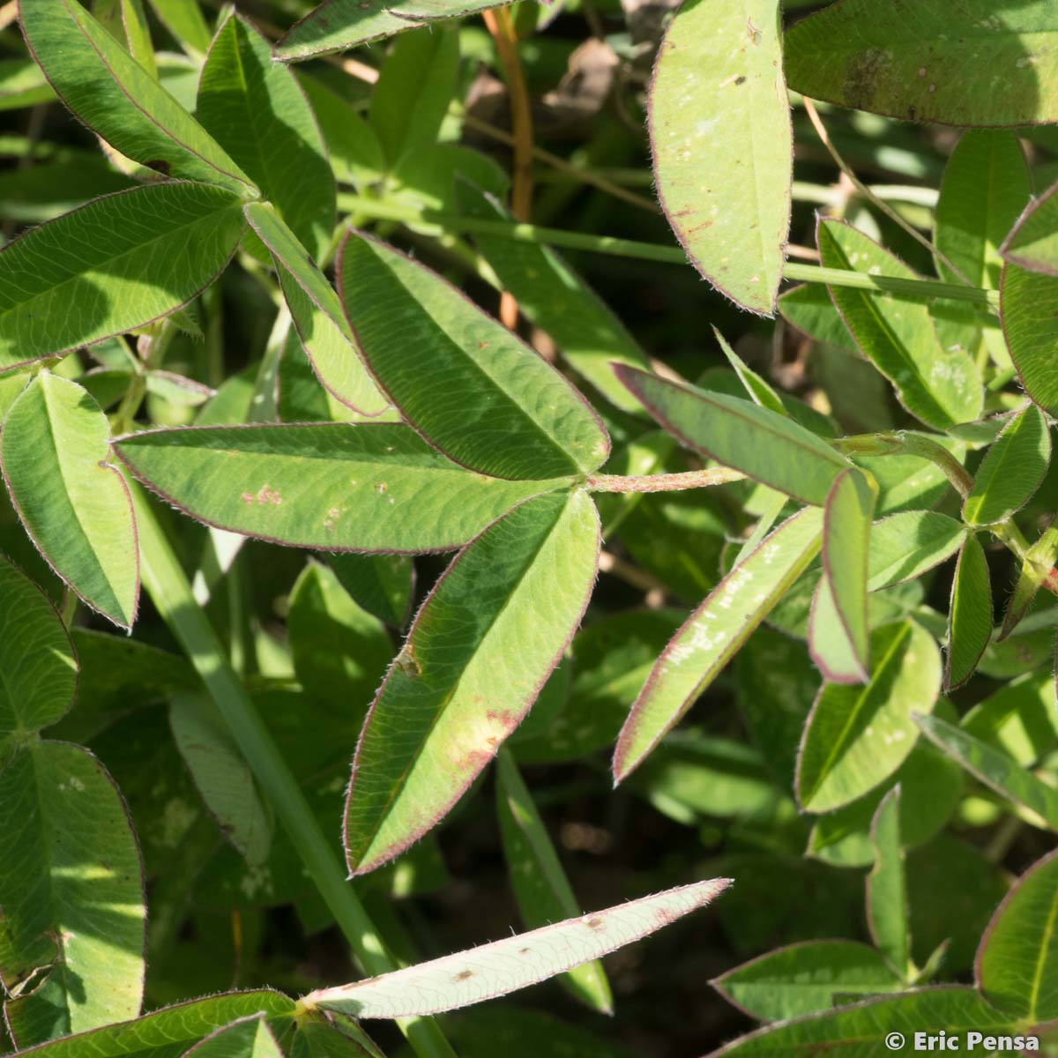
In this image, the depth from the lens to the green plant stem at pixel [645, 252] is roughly 7.5 inches.
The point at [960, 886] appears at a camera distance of 9.2 inches.
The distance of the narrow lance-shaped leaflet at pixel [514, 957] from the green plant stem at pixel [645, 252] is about 3.0 inches.
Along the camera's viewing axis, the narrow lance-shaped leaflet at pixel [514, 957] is 6.2 inches out.
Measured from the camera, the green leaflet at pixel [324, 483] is 6.2 inches away.
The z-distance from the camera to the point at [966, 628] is 6.4 inches.
